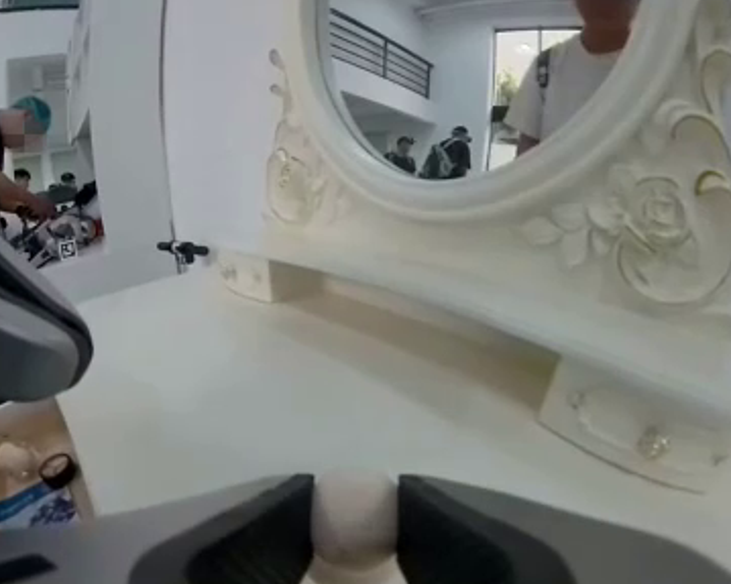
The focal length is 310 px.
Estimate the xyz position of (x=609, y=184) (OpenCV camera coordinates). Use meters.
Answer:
(0.232, -0.107, 0.245)

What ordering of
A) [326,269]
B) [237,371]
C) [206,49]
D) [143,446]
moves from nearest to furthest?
[143,446], [237,371], [326,269], [206,49]

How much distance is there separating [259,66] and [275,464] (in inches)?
27.44

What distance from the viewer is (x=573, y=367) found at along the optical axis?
20.8 cm

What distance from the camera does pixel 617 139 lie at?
22.6cm

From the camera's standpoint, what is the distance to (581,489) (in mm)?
172

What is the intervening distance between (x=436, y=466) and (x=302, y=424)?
0.370ft

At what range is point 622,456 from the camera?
0.592 feet

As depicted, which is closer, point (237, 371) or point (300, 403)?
point (300, 403)

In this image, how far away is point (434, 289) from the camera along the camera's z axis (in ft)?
0.906

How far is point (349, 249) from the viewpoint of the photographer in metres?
0.444

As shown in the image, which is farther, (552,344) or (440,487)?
(552,344)

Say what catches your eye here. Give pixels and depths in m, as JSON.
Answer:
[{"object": "small pale round-topped sponge", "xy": [359, 528], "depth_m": 0.085}]

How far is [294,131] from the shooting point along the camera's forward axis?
0.487 meters

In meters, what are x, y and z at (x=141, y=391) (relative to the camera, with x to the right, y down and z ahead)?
(-0.222, 0.095, 0.253)

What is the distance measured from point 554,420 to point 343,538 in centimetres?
22.2

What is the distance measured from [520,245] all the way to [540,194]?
60mm

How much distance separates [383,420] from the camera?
0.807 ft
